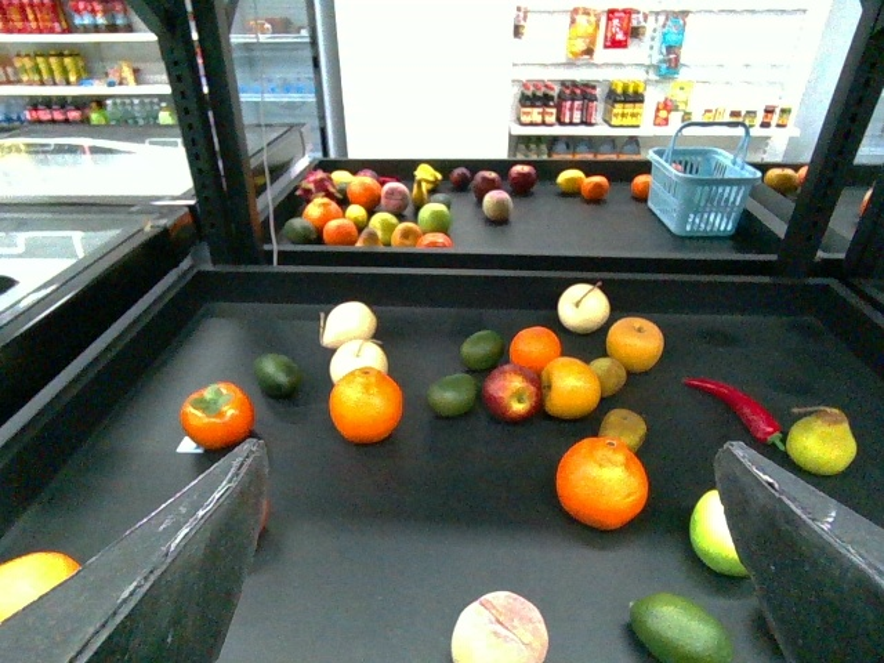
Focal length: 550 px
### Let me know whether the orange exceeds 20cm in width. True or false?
false

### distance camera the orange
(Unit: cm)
58.0cm

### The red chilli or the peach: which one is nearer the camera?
the peach

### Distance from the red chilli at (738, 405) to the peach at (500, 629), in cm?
49.6cm

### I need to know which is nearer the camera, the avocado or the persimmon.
the avocado

